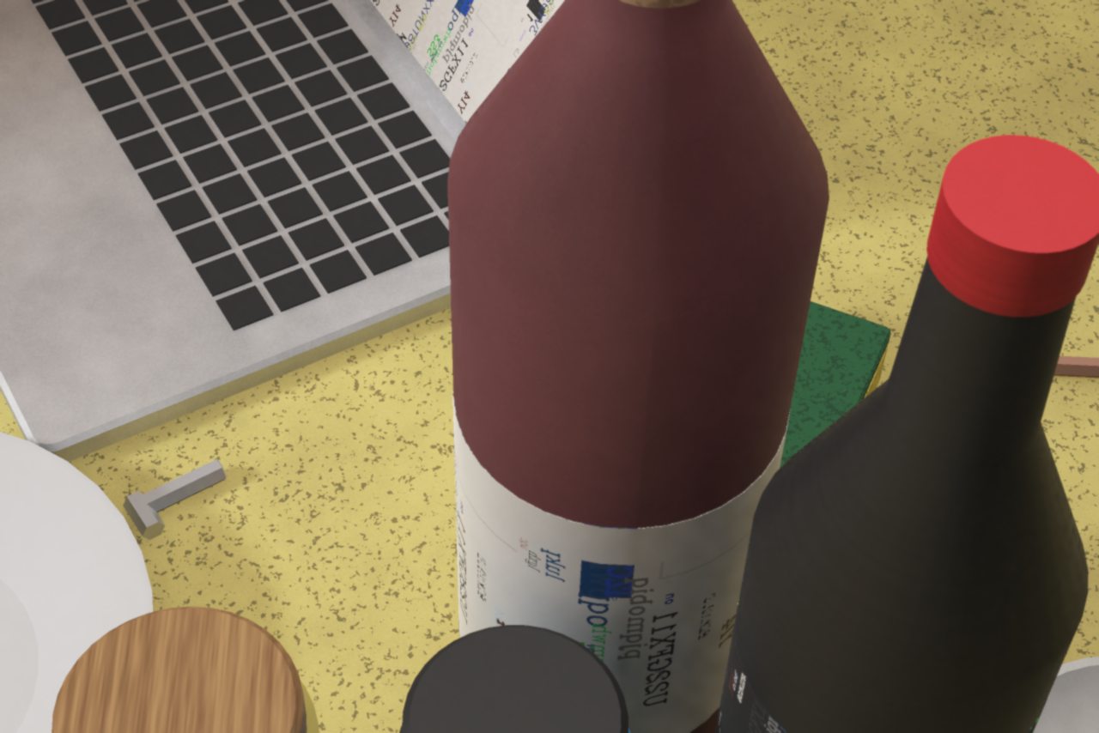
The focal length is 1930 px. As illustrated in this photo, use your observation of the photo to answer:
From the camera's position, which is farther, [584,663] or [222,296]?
[222,296]

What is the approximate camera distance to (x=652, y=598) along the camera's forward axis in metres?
0.502

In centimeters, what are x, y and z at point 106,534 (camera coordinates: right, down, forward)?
(-14.6, 5.5, 63.4)

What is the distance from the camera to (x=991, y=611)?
0.403 metres

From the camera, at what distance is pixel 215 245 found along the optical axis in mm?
729

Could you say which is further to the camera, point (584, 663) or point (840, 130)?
point (840, 130)

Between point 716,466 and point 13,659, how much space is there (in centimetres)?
27.4

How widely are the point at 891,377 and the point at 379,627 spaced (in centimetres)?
29.0

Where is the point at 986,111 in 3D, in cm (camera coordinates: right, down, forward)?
(18.2, -10.7, 80.6)

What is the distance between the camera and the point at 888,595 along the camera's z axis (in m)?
0.403

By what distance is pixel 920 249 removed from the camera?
75.4cm

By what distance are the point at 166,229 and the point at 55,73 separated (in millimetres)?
104

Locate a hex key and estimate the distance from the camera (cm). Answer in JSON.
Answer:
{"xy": [170, 496], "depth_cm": 66.2}

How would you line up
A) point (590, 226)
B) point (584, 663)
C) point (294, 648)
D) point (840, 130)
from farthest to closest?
point (840, 130) > point (294, 648) > point (584, 663) > point (590, 226)

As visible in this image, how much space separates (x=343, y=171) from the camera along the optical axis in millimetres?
758

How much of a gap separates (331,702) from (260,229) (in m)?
0.201

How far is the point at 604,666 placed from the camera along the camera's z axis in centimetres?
49.1

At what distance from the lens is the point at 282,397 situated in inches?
27.53
